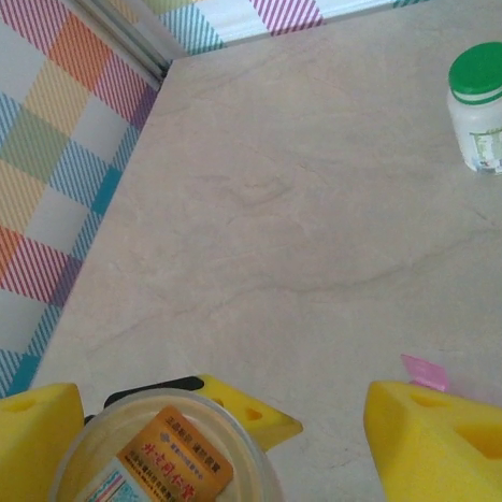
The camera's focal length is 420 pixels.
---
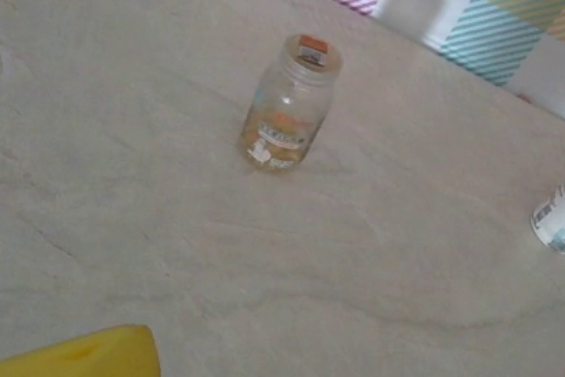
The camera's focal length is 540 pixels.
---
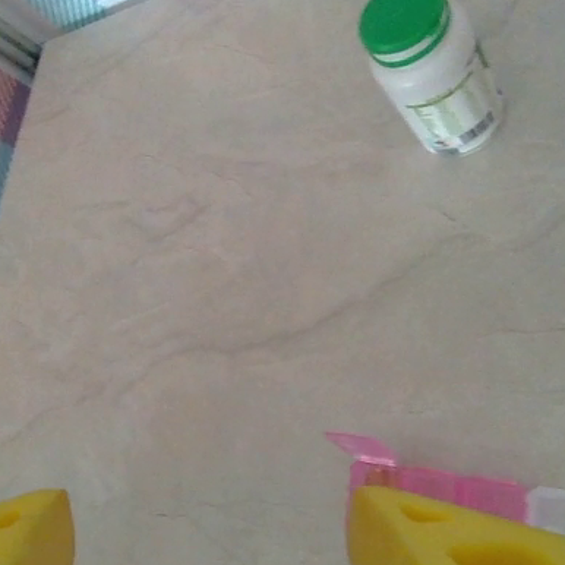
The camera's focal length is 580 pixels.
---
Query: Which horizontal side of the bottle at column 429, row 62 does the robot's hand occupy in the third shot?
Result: left
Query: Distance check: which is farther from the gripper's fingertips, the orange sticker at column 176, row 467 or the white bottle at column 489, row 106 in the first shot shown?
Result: the white bottle
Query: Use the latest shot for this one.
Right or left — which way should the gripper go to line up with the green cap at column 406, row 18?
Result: right
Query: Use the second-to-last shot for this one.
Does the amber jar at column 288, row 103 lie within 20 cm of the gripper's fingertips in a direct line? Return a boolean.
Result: false
